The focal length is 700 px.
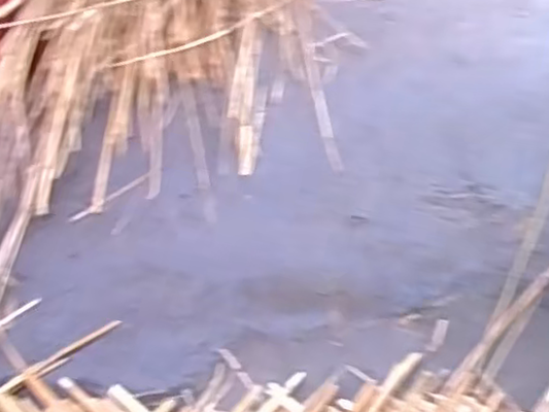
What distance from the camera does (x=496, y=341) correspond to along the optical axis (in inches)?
41.78

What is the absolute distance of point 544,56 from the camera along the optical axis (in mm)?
1510

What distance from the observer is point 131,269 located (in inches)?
48.10

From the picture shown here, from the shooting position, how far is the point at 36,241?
123.7cm

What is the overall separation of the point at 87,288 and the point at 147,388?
0.703 ft

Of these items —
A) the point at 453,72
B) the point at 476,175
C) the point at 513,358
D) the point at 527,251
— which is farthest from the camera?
the point at 453,72

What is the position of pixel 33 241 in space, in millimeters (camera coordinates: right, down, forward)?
(-436, 64, 1237)

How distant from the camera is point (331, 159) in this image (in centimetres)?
131.1

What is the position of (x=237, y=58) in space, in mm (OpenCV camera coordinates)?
(-81, -322, 1501)

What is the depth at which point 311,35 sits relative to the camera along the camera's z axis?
1.572 metres

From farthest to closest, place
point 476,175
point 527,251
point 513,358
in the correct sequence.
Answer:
point 476,175 > point 527,251 > point 513,358

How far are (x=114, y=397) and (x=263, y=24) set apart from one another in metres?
0.916

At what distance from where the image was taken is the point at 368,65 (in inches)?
59.22

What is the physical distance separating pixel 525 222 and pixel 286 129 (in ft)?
1.516

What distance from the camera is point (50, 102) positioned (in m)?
1.382

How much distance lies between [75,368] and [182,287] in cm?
21.9

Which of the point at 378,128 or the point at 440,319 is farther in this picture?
the point at 378,128

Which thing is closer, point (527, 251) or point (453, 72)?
point (527, 251)

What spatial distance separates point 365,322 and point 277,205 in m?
0.262

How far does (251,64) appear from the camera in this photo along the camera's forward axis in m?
1.483

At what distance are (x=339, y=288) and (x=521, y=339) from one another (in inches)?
11.13

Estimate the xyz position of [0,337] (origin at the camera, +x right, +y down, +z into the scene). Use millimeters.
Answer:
(-461, 221, 1155)
